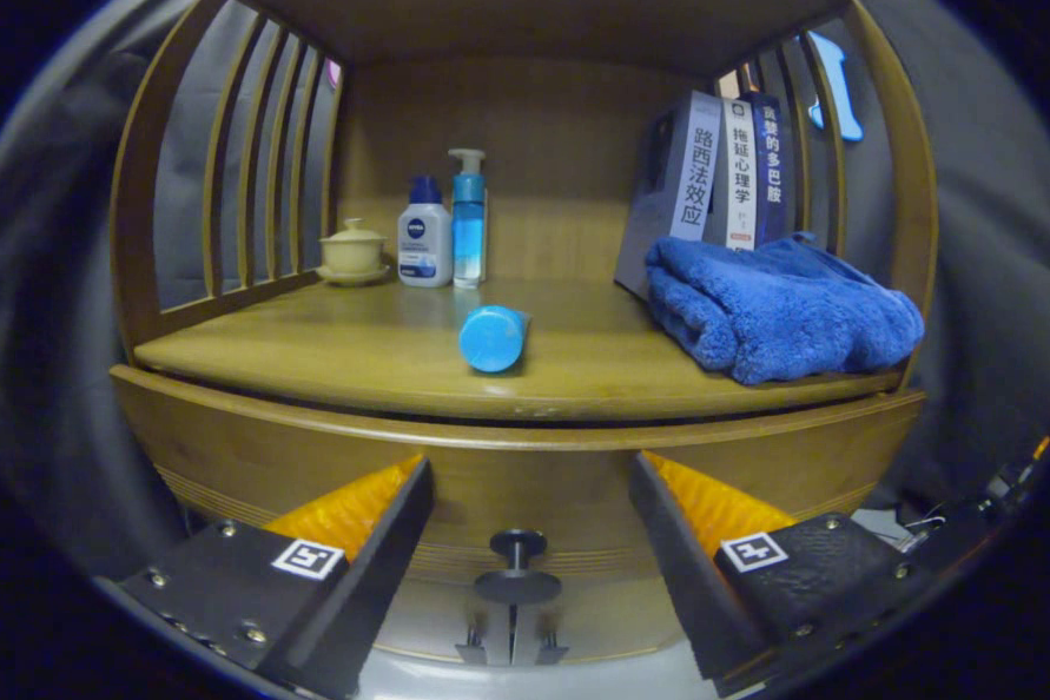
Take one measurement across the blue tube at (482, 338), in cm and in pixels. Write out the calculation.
True span ≈ 3.3 cm
Edges: (458, 336), (525, 343)
Apparent span = √((525 - 458)² + (343 - 336)²) = 67 px
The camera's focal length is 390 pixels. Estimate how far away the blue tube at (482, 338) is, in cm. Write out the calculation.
Depth = focal length × true span / apparent span = 390 × 3.3 / 67 = 19.2 cm
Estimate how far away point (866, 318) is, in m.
0.162
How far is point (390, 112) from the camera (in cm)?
45.0
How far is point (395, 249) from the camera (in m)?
0.506
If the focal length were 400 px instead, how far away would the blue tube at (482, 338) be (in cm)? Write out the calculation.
Depth = focal length × true span / apparent span = 400 × 3.3 / 67 = 19.7 cm
